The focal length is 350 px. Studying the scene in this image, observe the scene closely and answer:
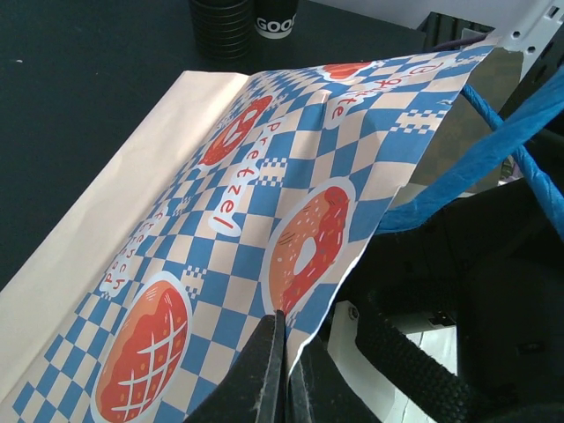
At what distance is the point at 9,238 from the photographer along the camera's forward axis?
374mm

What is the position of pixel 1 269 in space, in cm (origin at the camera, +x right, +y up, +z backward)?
(-29.5, -5.8, -35.8)

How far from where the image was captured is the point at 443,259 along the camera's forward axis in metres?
0.144

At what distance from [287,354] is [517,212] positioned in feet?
0.360

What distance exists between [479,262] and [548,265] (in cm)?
2.8

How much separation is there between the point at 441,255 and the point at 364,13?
643mm

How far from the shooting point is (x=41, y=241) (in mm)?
373

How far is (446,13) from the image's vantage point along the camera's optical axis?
611 mm

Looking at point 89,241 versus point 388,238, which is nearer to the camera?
point 388,238

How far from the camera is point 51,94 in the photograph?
46.6 centimetres

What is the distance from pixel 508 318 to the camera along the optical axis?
0.303 feet

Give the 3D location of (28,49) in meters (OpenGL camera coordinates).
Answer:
(-0.371, 0.240, -0.500)

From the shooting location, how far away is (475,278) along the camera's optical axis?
0.120m

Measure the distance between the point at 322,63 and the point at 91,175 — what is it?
370 millimetres

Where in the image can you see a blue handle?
(493,150)

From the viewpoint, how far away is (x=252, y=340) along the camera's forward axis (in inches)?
2.92

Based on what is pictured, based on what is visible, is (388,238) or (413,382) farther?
(388,238)

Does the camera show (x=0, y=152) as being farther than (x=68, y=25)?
No
